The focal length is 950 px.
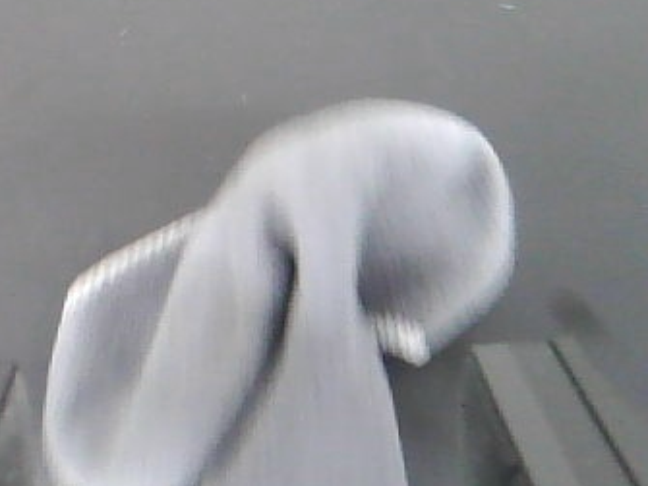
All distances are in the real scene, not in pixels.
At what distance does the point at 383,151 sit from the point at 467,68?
81 millimetres

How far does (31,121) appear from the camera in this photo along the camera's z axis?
30.3 cm

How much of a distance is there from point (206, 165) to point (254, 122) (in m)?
0.022

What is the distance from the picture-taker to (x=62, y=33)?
1.029ft

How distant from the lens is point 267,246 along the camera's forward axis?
0.830 ft

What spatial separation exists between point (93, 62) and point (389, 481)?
16.3 centimetres

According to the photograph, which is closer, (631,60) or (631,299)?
(631,299)

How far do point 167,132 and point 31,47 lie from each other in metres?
0.055

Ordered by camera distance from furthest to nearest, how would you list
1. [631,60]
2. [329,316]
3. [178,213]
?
[631,60], [178,213], [329,316]

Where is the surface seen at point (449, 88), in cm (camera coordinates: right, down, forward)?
(4.3, -5.3, 32.6)

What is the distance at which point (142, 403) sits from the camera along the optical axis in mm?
257

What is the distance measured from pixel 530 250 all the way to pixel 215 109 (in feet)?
0.365

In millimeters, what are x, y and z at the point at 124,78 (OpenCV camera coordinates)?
(-66, -55, 311)

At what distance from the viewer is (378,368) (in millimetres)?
261

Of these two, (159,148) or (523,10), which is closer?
(159,148)

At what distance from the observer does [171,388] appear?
9.97 inches

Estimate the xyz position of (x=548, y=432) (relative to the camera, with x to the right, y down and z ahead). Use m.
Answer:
(0.022, 0.018, 0.098)

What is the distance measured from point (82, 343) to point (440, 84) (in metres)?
0.148

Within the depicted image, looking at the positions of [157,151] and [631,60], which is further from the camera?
[631,60]

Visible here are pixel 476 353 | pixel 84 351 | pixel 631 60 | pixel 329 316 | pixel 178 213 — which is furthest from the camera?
pixel 631 60

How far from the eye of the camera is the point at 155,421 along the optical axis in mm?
254

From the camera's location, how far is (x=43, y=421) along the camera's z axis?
0.914 feet

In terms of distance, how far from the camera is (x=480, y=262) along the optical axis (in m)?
0.290
